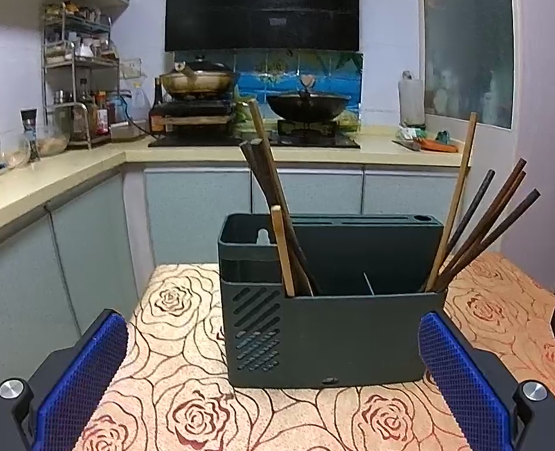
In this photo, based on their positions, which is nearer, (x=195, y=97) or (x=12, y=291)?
(x=12, y=291)

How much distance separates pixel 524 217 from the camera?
90.0cm

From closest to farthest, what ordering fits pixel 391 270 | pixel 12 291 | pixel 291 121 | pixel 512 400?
pixel 512 400
pixel 391 270
pixel 12 291
pixel 291 121

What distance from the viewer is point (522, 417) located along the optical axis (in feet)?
0.193

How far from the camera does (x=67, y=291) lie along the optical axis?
808 mm

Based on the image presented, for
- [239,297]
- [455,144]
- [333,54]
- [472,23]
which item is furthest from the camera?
[333,54]

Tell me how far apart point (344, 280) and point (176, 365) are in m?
0.204

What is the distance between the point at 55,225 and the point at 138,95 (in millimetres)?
1003

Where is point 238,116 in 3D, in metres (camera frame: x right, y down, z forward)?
(-0.179, -0.503, 1.626)

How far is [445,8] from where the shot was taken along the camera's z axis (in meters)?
1.182

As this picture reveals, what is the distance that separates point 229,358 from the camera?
33.2 cm

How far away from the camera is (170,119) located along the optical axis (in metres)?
1.185

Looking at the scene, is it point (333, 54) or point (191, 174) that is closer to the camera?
point (191, 174)

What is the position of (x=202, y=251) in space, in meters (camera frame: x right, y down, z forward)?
(-0.262, 0.090, 1.247)

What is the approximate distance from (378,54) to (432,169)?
70.9cm

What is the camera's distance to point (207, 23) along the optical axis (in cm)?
136.1

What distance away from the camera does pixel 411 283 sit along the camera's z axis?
0.348 meters

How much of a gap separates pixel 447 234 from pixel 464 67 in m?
1.127

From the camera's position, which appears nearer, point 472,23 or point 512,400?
point 512,400

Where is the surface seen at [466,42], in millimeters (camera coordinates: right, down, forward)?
(688, -650, 1062)

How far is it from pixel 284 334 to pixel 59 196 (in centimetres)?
72.1

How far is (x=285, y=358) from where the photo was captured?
0.329 meters

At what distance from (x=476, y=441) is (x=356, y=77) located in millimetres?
1683
